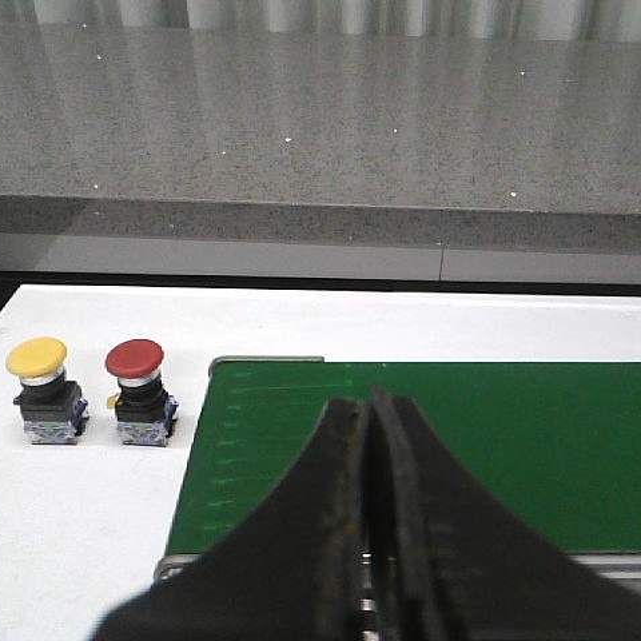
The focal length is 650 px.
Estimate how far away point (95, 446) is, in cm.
48.3
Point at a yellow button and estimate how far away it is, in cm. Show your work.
Pixel: (36, 357)
Edges: (7, 357), (64, 357)
Size in pixels = 64 - 7 = 57 px
True size ~ 3.7 cm
Depth = focal length * true size / size in pixels = 650 * 3.7 / 57 = 42.2 cm
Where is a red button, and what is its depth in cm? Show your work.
Pixel: (134, 359)
Edges: (106, 359), (162, 359)
Size in pixels = 162 - 106 = 56 px
True size ~ 3.8 cm
Depth = focal length * true size / size in pixels = 650 * 3.8 / 56 = 44.1 cm
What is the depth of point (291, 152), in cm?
69.0
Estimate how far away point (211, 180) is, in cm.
63.3
